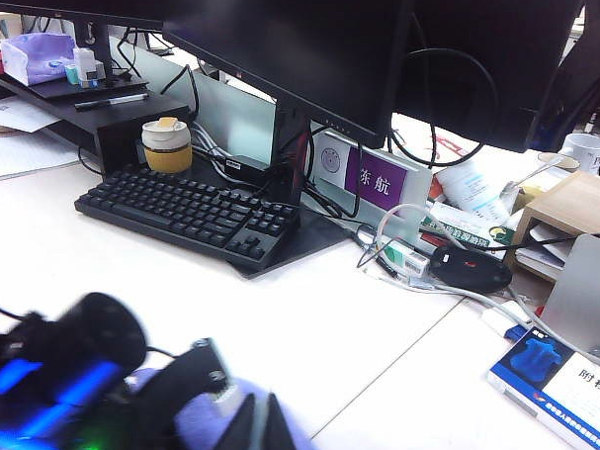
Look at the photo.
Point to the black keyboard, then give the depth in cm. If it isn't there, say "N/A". (193, 214), 72.3 cm
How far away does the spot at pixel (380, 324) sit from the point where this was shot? 60.5 cm.
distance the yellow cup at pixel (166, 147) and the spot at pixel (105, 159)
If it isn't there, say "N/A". 11.9 cm.
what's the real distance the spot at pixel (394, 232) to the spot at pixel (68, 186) 61.0 cm.
